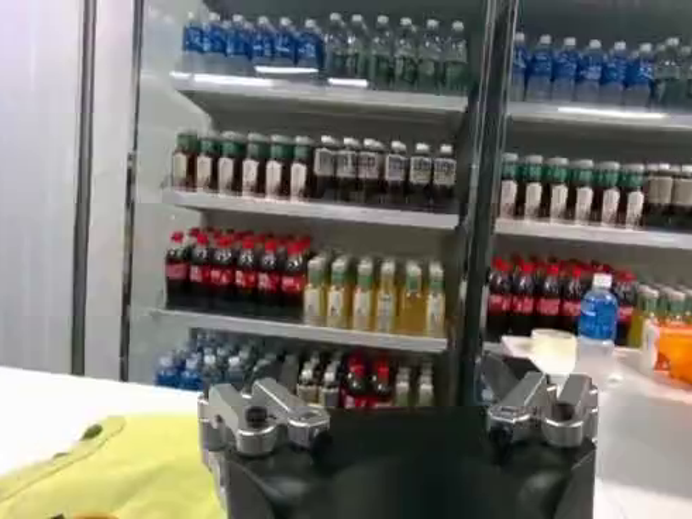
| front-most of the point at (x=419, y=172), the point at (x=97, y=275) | point at (x=419, y=172) |
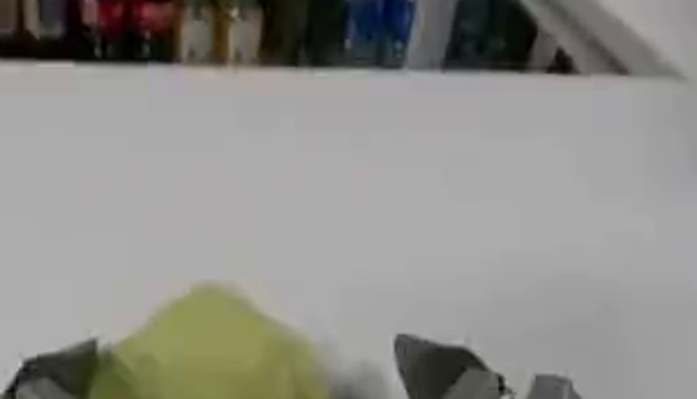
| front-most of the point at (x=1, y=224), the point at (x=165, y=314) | point at (x=165, y=314) |
